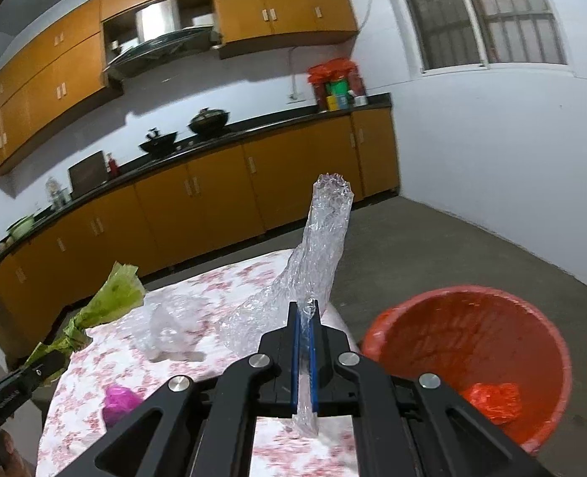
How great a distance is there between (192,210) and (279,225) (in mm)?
606

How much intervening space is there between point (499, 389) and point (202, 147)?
1713 mm

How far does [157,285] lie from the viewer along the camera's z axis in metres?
1.614

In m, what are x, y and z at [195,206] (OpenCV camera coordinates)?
(-0.639, -0.208, 1.595)

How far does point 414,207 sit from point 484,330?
1636mm

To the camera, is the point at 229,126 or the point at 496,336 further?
the point at 229,126

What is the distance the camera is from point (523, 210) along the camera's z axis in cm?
94.8

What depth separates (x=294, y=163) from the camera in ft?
5.550

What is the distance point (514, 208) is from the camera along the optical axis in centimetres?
100.3

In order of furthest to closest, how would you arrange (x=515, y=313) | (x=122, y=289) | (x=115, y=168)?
(x=115, y=168), (x=515, y=313), (x=122, y=289)

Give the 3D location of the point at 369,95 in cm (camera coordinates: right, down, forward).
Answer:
(63.4, -123.3, 190.5)

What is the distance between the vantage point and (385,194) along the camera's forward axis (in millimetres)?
2061

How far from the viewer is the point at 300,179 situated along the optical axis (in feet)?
5.720

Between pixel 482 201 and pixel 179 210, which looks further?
pixel 179 210

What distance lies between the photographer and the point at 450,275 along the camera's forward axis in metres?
1.044

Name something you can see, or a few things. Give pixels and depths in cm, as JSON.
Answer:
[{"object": "crumpled red scrap", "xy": [492, 399], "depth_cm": 24.2}, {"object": "floral tablecloth", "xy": [229, 290], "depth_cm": 47.7}, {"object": "pink crumpled wrapper", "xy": [119, 399], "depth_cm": 20.6}, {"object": "red bin", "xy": [464, 341], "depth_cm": 34.0}]

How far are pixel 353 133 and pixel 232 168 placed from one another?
882mm

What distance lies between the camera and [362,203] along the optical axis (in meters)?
2.023
